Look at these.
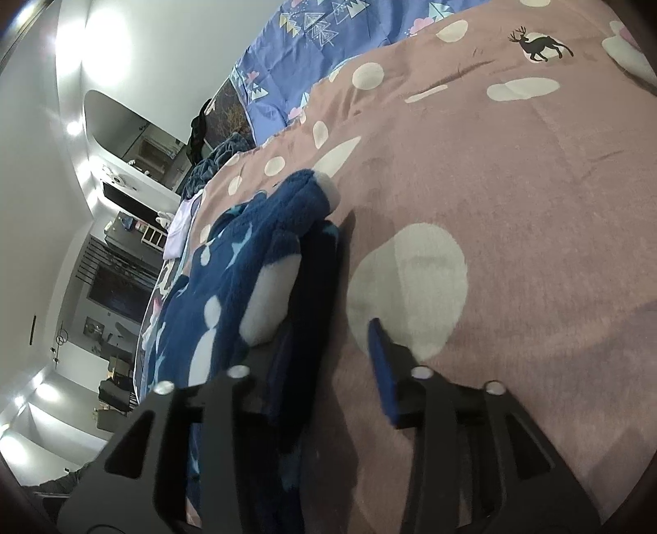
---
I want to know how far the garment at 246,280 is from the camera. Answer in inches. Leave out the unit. 4.3
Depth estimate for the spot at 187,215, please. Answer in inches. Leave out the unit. 38.7
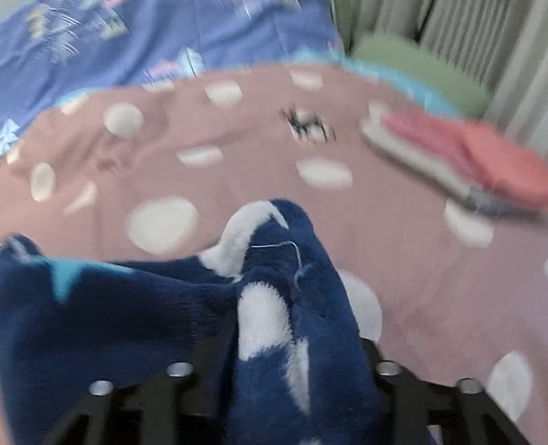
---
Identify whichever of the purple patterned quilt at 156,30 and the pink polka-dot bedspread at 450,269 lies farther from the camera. purple patterned quilt
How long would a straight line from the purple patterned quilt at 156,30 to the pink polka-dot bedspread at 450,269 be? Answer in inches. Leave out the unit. 37.1
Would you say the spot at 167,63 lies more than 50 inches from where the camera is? nope
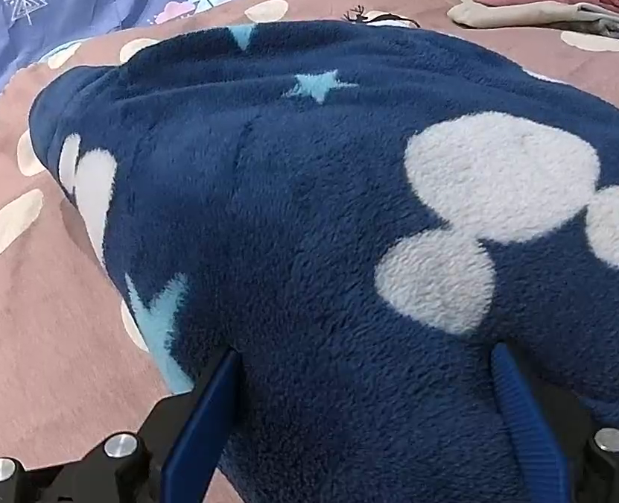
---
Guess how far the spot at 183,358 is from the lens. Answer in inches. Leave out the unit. 5.2
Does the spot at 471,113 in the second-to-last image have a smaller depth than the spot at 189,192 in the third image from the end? yep
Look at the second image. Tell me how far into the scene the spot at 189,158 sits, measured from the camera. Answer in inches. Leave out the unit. 15.6
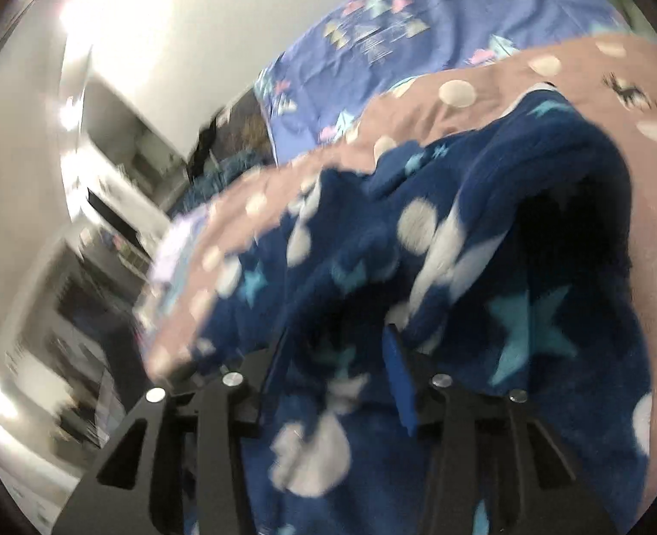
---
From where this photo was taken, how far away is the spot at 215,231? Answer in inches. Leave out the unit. 28.8
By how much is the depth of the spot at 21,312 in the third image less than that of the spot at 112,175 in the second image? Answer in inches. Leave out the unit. 5.2
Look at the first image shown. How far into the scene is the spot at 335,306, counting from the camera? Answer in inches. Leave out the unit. 5.7
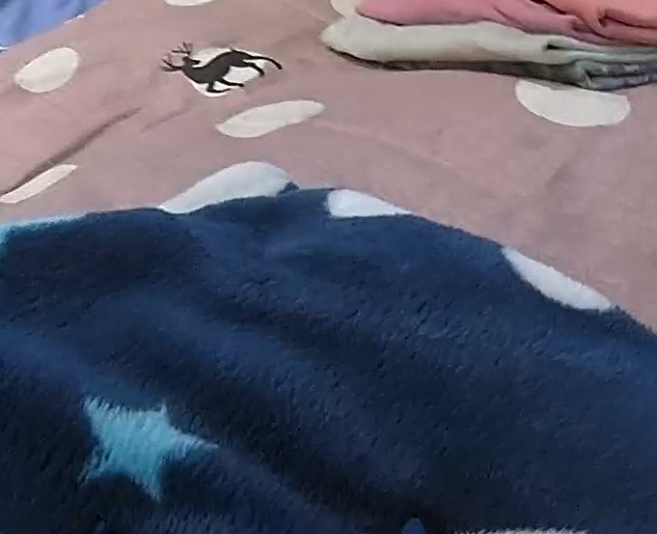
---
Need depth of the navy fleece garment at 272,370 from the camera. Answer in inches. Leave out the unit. 4.5
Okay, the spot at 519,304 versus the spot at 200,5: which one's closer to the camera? spot at 519,304
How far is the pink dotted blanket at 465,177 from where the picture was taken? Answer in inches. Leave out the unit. 11.0
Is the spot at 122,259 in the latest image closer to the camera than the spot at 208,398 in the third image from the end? nope
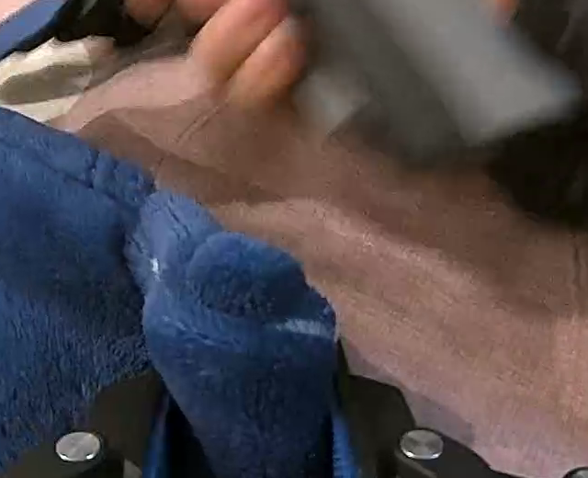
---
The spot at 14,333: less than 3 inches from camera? nope
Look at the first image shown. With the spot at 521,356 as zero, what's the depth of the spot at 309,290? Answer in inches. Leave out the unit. 2.6
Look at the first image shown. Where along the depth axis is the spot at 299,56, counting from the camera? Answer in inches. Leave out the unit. 29.2
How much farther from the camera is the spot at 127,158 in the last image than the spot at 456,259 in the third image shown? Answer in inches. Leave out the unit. 2.6
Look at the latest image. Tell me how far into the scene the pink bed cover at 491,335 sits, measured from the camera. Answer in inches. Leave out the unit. 5.4
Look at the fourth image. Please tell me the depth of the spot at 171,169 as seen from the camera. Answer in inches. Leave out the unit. 127.6
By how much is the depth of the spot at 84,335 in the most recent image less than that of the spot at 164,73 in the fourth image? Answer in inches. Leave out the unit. 37.9
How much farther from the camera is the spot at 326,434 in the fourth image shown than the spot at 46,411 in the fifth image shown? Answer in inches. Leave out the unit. 1.2
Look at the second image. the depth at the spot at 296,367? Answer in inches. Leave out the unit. 3.1
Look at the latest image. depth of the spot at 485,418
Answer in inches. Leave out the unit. 5.0
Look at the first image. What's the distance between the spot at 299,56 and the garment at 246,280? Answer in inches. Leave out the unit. 40.6
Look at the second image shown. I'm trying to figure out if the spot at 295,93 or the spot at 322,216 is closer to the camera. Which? spot at 322,216
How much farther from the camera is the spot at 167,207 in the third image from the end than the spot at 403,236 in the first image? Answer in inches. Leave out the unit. 102.6
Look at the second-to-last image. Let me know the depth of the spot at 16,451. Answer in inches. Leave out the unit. 4.0
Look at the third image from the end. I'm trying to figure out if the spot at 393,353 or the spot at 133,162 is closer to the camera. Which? spot at 393,353
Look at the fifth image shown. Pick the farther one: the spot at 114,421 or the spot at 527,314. spot at 527,314
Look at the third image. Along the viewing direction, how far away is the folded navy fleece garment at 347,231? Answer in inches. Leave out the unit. 5.0
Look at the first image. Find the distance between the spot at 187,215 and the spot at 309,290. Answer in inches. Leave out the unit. 42.3
